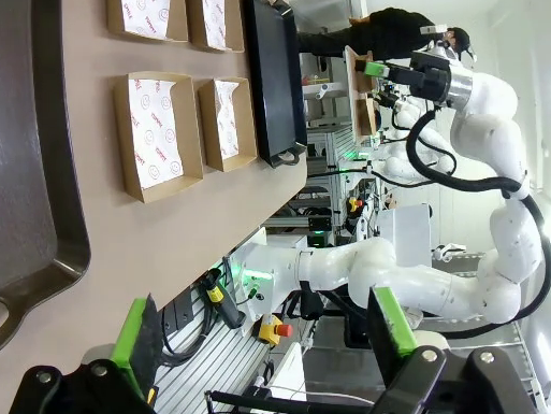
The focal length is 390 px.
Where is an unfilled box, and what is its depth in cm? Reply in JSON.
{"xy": [155, 101], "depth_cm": 47.6}
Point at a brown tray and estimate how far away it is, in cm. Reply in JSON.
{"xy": [12, 232], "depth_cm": 27.3}
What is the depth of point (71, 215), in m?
0.32
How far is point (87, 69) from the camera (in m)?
0.37
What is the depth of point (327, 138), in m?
2.60
